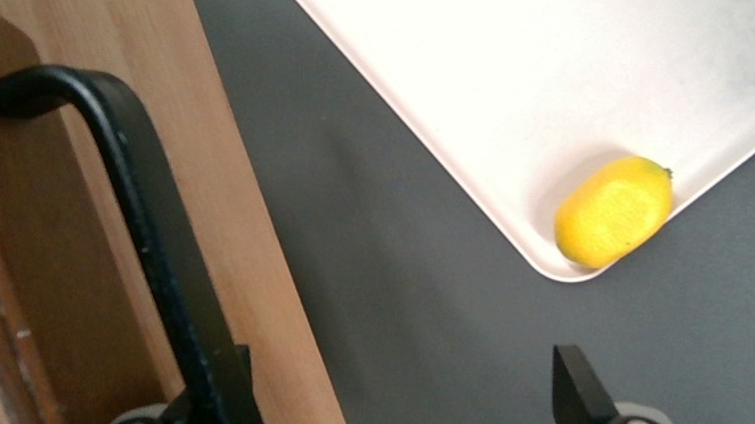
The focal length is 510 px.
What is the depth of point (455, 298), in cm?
38.5
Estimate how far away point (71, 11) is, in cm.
16.1
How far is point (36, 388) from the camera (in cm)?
11.1
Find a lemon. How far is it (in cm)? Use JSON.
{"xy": [618, 208], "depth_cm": 30.9}
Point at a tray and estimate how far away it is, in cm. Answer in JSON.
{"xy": [557, 17], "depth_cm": 34.4}
